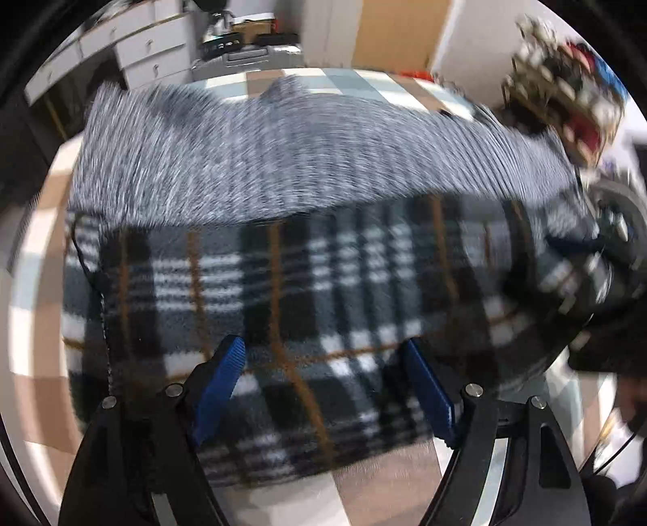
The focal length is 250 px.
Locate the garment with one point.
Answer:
(282, 283)

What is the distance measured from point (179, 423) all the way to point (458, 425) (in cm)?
8.5

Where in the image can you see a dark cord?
(103, 307)

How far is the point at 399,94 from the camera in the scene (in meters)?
0.276

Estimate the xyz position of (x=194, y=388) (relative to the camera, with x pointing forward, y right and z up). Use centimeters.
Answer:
(7.0, -4.5, -3.9)

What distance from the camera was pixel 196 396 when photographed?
0.066 metres

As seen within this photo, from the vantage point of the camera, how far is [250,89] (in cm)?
24.4

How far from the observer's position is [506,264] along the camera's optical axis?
0.134 m

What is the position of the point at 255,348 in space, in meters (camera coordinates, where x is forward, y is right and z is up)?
(0.108, -0.032, -0.034)

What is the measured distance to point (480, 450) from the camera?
4.2cm

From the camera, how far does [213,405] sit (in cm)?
7.3

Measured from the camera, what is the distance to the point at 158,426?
0.160 feet

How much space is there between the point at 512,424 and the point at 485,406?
0.042ft

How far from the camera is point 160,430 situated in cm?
4.8
